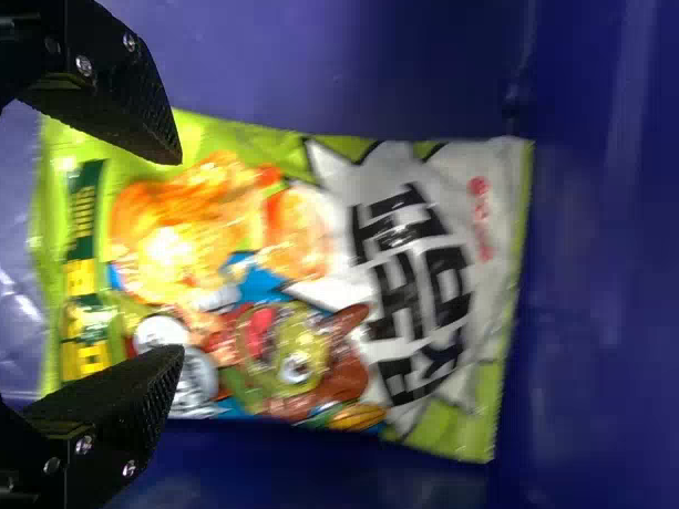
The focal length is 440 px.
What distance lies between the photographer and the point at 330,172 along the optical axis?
8.71 inches

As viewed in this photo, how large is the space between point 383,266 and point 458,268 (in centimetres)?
3.8

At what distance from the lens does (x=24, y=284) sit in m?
0.22

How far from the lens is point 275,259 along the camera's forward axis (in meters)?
0.20

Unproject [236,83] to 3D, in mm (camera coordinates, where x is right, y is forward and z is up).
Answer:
(-56, 238, 94)

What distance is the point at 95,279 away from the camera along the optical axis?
19.8cm

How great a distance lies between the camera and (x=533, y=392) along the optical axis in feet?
0.70

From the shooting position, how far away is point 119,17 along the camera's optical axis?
0.769 ft

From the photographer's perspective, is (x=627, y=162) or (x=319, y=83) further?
(x=319, y=83)

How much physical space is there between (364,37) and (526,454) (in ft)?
0.78

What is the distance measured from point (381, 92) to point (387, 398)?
166 mm

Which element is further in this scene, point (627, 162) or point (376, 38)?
point (376, 38)

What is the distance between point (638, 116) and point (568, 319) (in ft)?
0.29

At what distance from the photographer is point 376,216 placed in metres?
0.21

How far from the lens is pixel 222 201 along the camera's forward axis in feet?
0.66

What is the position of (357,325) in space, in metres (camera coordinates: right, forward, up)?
(0.008, 0.200, -0.033)

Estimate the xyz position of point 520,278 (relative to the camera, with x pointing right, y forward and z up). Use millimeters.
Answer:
(95, 227, -13)

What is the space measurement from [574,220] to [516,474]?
12.8 cm

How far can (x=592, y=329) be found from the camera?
0.597 ft

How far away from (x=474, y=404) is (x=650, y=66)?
0.17 meters
